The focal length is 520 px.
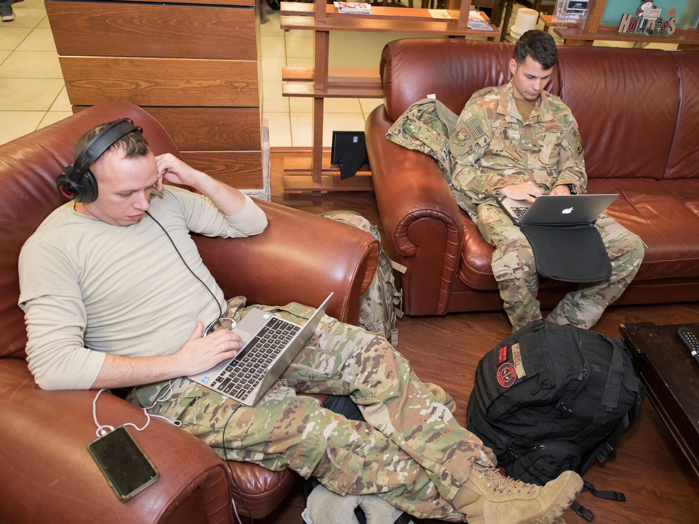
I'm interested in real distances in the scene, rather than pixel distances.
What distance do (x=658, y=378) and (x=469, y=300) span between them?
2.63ft

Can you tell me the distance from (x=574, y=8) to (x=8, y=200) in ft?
9.29

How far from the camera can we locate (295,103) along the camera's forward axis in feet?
13.5

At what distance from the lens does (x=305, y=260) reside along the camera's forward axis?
5.67ft

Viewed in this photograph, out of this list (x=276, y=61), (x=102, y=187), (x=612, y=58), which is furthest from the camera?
(x=276, y=61)

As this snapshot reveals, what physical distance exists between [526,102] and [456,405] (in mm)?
1370

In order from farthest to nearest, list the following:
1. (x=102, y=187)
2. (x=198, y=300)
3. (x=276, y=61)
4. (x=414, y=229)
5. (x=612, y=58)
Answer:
1. (x=276, y=61)
2. (x=612, y=58)
3. (x=414, y=229)
4. (x=198, y=300)
5. (x=102, y=187)

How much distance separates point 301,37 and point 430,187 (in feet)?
11.9

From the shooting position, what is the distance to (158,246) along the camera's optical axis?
157cm

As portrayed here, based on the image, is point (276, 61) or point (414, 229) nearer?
point (414, 229)

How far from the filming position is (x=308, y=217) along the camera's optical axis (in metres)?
1.85

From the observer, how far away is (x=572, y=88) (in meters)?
2.60

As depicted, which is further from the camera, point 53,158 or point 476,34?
point 476,34

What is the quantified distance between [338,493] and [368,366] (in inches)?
14.1

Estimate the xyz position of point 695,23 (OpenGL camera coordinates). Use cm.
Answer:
(198, 136, -301)

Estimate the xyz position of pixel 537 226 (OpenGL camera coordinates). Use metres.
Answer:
(0.78, 0.15, -2.19)

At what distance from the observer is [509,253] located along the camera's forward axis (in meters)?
2.08

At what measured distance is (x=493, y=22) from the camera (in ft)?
15.5

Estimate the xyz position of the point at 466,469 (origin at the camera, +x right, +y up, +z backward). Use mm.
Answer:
(327, -580, -1467)

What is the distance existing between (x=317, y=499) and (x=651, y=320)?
1.91m

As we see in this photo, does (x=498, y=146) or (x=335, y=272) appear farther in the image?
(x=498, y=146)

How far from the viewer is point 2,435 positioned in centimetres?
114

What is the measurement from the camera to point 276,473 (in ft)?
4.57
